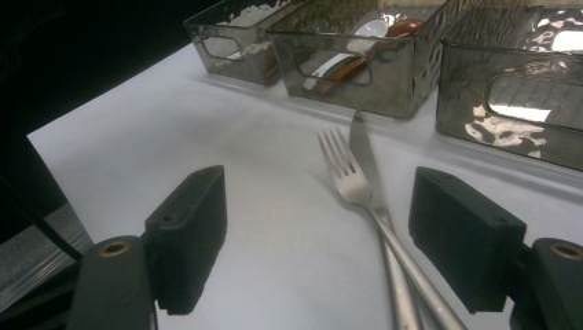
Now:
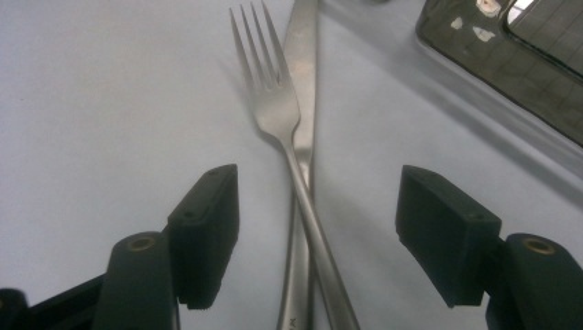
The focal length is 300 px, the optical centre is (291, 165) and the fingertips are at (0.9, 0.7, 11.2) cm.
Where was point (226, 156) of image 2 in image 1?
[323, 223]
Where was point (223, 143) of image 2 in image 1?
[319, 216]
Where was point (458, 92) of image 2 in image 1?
[481, 159]
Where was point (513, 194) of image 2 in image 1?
[554, 214]
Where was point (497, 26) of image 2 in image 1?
[489, 115]
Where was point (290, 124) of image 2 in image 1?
[366, 193]
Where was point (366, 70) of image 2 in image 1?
[409, 157]
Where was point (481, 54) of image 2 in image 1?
[488, 133]
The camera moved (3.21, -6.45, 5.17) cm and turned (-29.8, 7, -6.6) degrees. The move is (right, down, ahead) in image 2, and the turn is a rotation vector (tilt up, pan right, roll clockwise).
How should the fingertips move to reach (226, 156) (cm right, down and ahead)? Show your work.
Same point in image 1: (323, 223)
Lens distortion: small
With the camera's turn undone = (323, 223) rotated by (29.8, -7, 6.6) degrees = (288, 64)
Shift in y = 64 - 156 = -92 px
Pixels from centre = 64 - 165 = -101 px
Depth = (focal length · move down - pixels from centre · move ahead) / shift = (300 · (-6.45) - (-101) · 5.17) / (-92) = (-1935 - (-522.17)) / (-92) = -1412.83 / (-92) = 15.4 cm
Right of the camera = (x - centre x) · depth / focal length = (226 - 291) · 15.4 / 300 = -3.3 cm
Down from the camera = (y - centre y) · depth / focal length = (156 - 165) · 15.4 / 300 = -0.5 cm
From the fingertips = (right, down, depth) - fingertips = (-3.3, -0.5, 15.4) - (0.9, 0.7, 11.2) = (-4.2, -1.2, 4.2) cm
Between the fingers? no
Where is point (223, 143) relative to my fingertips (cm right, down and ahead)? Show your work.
Same point in image 1: (319, 216)
Lens distortion: small
With the camera's turn undone = (319, 216) rotated by (29.8, -7, 6.6) degrees = (285, 56)
Shift in y = 56 - 143 = -87 px
Pixels from centre = 56 - 165 = -109 px
Depth = (focal length · move down - pixels from centre · move ahead) / shift = (300 · (-6.45) - (-109) · 5.17) / (-87) = (-1935 - (-563.53)) / (-87) = -1371.47 / (-87) = 15.8 cm
Right of the camera = (x - centre x) · depth / focal length = (223 - 291) · 15.8 / 300 = -3.6 cm
Down from the camera = (y - centre y) · depth / focal length = (143 - 165) · 15.8 / 300 = -1.2 cm
From the fingertips = (right, down, depth) - fingertips = (-3.6, -1.2, 15.8) - (0.9, 0.7, 11.2) = (-4.5, -1.9, 4.6) cm
Between the fingers? no
